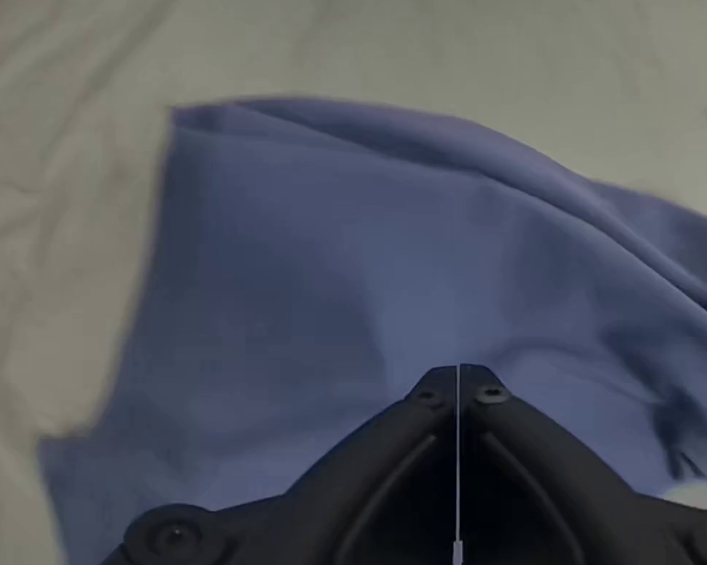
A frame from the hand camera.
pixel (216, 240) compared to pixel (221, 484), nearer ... pixel (221, 484)
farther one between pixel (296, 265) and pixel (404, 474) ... pixel (296, 265)
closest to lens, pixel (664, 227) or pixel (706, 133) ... pixel (664, 227)
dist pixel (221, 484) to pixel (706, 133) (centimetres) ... 41
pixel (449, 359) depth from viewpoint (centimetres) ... 17
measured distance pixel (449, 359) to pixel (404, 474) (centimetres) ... 10
